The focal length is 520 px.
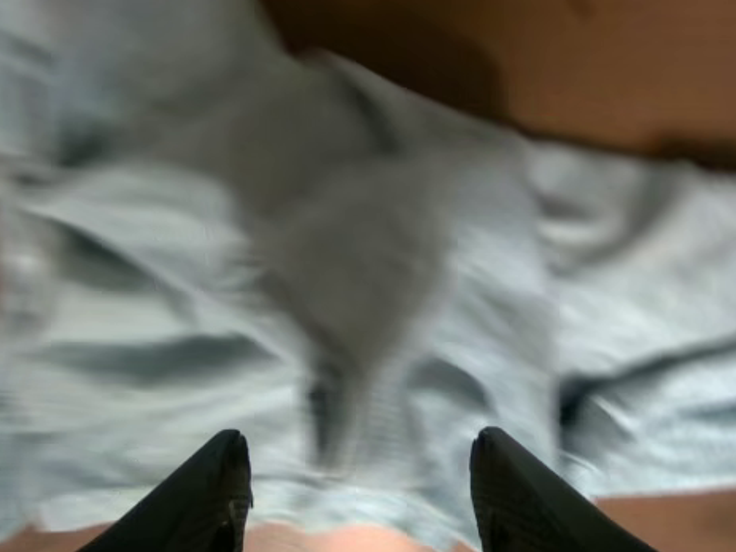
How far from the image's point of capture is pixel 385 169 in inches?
5.36

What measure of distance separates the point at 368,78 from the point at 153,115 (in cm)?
6.1

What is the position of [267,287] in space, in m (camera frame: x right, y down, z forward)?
(-0.028, 0.003, 0.146)

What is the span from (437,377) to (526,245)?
1.91 inches

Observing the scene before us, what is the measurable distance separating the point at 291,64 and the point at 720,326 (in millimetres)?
150

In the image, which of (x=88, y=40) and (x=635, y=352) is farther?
(x=635, y=352)

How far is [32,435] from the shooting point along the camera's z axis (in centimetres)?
18.2

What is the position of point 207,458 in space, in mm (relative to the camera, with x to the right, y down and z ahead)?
(-25, 28, 79)

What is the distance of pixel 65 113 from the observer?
141mm

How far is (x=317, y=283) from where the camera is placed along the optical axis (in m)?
0.146

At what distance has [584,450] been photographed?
0.187 metres

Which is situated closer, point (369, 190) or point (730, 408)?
point (369, 190)

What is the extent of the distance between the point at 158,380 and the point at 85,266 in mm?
42

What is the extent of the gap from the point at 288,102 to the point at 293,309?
5.7 centimetres

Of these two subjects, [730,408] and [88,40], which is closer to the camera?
[88,40]

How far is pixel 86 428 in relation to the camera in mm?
179

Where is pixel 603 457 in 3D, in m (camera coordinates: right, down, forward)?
(0.087, 0.067, 0.191)

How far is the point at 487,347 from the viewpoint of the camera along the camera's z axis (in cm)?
15.7

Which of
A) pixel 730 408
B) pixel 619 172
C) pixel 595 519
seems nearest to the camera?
pixel 595 519

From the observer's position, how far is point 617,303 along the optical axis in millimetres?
152

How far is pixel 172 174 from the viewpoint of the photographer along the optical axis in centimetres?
12.9

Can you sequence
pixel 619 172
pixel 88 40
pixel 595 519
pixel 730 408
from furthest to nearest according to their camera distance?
pixel 730 408
pixel 619 172
pixel 88 40
pixel 595 519

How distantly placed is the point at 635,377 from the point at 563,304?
0.146 feet
